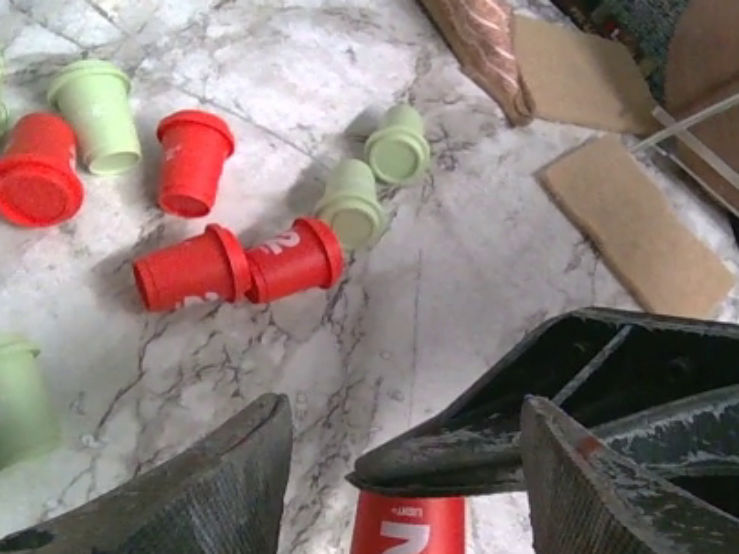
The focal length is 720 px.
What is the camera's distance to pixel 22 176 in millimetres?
293

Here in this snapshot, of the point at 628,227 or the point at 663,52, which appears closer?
the point at 628,227

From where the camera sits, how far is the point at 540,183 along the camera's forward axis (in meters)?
0.488

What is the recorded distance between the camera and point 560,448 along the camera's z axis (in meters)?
0.107

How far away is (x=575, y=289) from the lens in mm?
450

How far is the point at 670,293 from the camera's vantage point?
0.482m

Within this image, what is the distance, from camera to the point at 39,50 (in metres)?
0.363

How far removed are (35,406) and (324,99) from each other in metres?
0.252

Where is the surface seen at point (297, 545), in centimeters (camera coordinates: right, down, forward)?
(-3.0, 11.1, 29.2)

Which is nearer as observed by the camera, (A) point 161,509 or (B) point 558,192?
(A) point 161,509

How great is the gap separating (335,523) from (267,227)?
151 mm

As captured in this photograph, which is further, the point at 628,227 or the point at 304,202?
the point at 628,227

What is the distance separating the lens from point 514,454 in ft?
0.493

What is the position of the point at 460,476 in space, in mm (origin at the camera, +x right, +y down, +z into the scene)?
(20, 43, 152)

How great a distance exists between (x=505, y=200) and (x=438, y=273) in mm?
89

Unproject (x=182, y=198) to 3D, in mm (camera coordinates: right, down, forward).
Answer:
(-85, -35, 333)

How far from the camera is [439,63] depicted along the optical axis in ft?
1.654

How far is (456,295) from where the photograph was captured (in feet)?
1.322

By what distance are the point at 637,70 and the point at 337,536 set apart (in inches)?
19.38

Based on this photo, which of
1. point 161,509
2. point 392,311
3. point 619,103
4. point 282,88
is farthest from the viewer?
point 619,103

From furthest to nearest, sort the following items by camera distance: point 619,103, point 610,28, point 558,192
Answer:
1. point 610,28
2. point 619,103
3. point 558,192

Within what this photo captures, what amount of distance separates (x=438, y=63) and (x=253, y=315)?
0.255 meters

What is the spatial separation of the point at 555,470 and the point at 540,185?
39.8cm
